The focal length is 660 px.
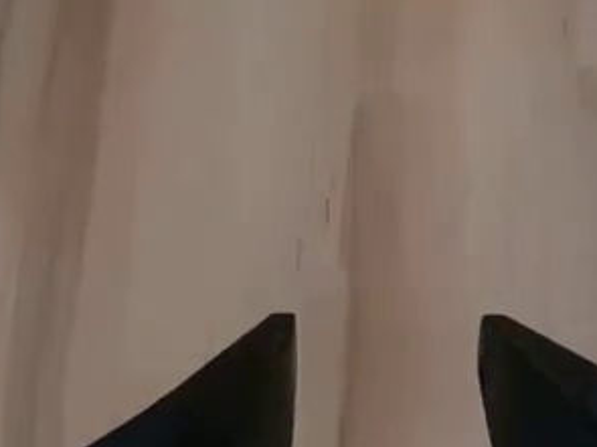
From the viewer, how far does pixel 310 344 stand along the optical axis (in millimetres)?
267

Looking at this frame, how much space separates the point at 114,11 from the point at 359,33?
110 millimetres

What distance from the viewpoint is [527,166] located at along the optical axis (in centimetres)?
26.8

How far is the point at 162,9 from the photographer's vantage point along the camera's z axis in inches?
11.68

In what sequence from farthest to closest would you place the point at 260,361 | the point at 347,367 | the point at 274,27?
the point at 274,27, the point at 347,367, the point at 260,361

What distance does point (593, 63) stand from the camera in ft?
0.889

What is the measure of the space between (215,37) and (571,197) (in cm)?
16.7

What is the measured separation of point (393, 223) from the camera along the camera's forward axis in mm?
270

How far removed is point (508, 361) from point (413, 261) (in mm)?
178

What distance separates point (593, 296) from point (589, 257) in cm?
1.6

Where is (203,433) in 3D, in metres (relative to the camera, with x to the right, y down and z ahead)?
(-0.009, 0.021, 0.066)

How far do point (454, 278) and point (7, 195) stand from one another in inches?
7.65

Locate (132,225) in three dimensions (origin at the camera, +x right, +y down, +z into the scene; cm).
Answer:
(-7.0, 0.1, 28.3)

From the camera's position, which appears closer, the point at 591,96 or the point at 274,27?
the point at 591,96

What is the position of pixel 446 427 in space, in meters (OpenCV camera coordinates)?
(0.059, 0.081, 0.256)

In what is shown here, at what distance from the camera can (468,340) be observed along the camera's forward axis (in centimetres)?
26.0

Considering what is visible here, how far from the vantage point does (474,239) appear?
0.266 metres

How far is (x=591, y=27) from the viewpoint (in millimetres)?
273

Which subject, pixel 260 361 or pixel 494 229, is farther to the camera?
pixel 494 229

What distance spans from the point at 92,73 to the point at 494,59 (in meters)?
0.175

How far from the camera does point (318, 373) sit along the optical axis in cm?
26.4

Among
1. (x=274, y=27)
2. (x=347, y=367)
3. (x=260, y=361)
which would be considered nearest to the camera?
(x=260, y=361)
